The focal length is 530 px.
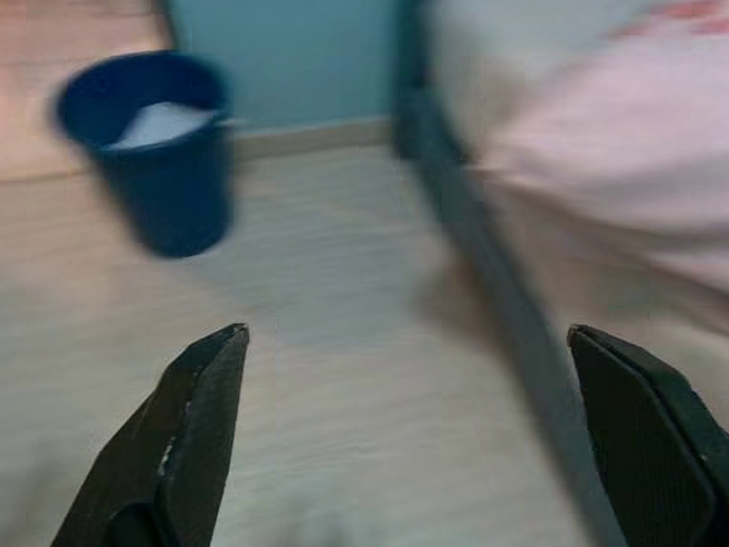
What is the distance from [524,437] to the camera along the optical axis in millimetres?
813

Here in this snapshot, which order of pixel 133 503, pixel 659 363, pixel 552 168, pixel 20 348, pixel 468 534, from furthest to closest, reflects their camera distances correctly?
pixel 20 348
pixel 468 534
pixel 552 168
pixel 659 363
pixel 133 503

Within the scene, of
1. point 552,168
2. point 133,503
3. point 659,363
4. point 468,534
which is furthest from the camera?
point 468,534

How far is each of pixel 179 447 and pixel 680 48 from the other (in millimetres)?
487

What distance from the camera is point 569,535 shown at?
73.8cm

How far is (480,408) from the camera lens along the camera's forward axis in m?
0.836

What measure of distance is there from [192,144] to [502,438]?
67.8 cm

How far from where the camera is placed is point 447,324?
3.047ft

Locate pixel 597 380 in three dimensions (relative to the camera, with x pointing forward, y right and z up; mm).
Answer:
(100, 44, -20)

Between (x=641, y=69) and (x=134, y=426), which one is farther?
(x=641, y=69)

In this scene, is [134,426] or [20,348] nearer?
[134,426]

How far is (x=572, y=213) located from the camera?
0.451 m

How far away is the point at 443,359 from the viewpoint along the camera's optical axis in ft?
2.902

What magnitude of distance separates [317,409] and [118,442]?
0.782 metres

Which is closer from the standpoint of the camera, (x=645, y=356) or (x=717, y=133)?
(x=645, y=356)

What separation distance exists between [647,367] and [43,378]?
974mm

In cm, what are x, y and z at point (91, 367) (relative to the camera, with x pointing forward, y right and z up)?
(86.5, -45.4, -15.5)

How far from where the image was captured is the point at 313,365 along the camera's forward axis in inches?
34.32

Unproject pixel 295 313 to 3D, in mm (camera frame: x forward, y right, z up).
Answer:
(935, -123, -71)

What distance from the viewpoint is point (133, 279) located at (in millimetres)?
978

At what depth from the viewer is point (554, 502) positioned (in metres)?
0.764

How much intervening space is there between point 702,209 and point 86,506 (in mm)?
431
